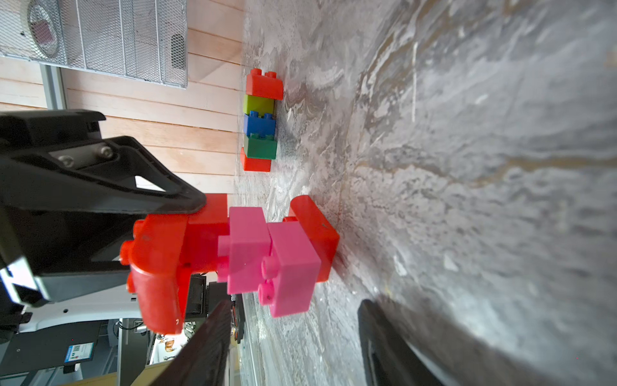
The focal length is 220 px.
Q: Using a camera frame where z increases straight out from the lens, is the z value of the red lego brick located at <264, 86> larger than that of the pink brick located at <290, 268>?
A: yes
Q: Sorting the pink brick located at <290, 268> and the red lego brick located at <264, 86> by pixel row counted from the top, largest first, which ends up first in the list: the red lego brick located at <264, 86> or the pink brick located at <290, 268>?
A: the pink brick
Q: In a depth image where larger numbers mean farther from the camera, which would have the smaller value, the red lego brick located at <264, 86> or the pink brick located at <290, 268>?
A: the pink brick
